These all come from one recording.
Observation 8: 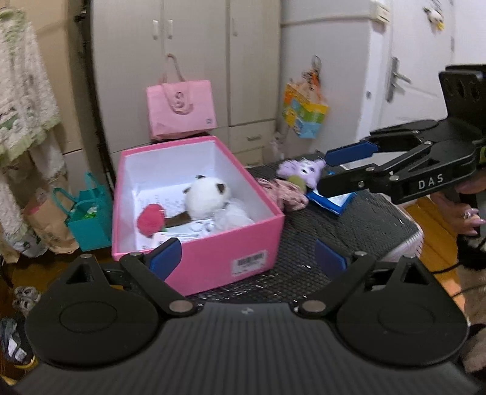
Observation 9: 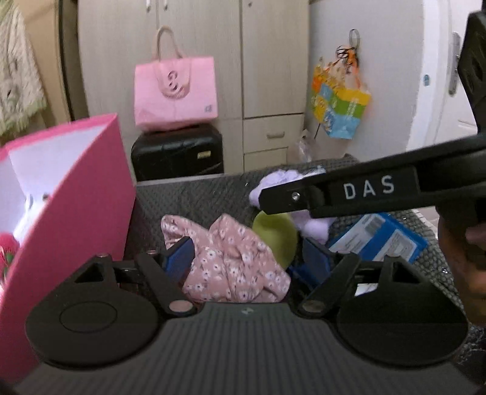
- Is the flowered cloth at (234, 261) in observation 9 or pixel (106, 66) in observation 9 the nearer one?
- Pretty sure it's the flowered cloth at (234, 261) in observation 9.
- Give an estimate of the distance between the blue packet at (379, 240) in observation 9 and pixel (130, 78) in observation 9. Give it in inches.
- It comes to 38.0 in.
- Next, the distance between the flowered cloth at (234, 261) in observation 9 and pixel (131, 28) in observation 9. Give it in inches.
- Close to 37.6 in.
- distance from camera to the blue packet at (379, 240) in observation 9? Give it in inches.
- The depth is 7.1 in.
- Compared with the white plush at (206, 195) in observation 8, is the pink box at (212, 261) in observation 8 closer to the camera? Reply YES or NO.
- YES.
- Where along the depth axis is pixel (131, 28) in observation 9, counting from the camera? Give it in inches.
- Somewhere near 25.5 in.
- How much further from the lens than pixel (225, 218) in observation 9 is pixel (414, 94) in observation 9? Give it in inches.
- Pixel (414, 94) in observation 9 is farther by 11.1 in.
